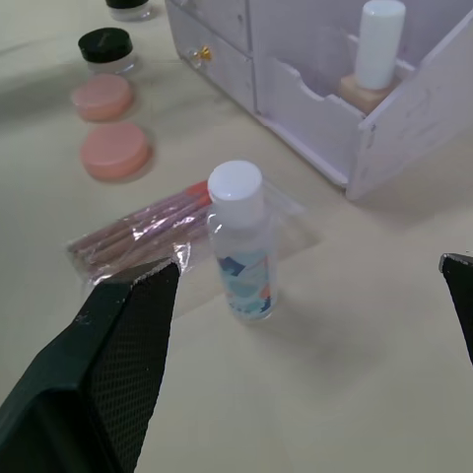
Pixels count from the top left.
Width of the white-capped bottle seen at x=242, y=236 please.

29 millimeters

